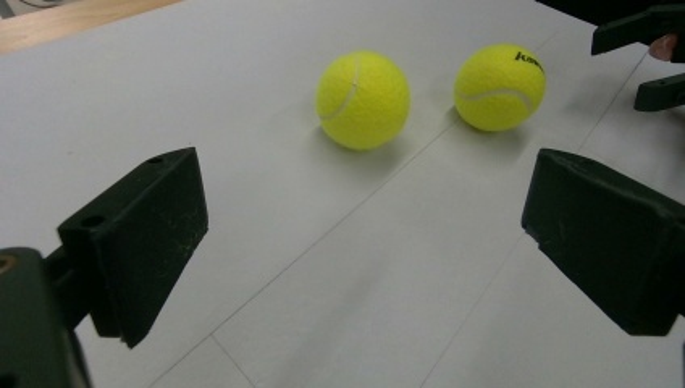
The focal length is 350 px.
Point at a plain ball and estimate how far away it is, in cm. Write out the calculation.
Pixel: (362, 99)
Edges: (362, 50), (362, 149)
Span in the image = 149 − 50 = 99 px
Real span ≈ 6.3 cm
Depth = focal length × real span ÷ span in the image = 350 × 6.3 ÷ 99 = 22.3 cm
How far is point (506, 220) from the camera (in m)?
0.241
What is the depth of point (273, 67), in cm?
31.3
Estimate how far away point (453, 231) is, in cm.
23.0
